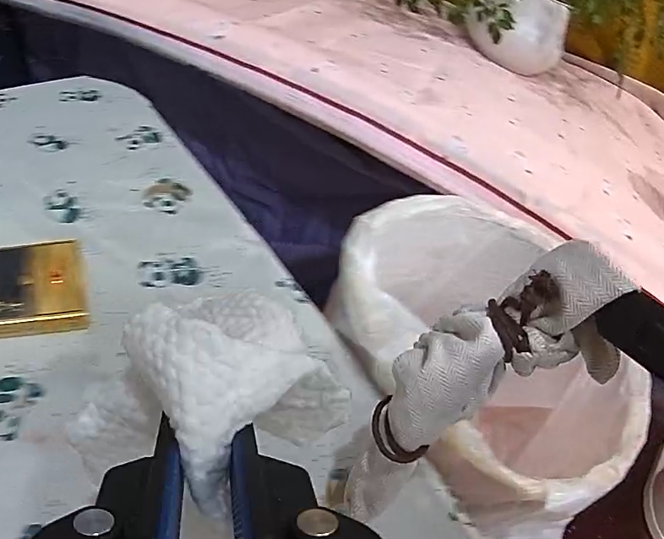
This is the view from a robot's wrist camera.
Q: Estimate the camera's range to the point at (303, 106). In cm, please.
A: 45.3 cm
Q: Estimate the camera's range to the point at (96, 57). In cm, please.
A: 67.0 cm
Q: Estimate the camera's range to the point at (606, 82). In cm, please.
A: 88.6 cm
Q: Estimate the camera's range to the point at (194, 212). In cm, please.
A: 33.4 cm
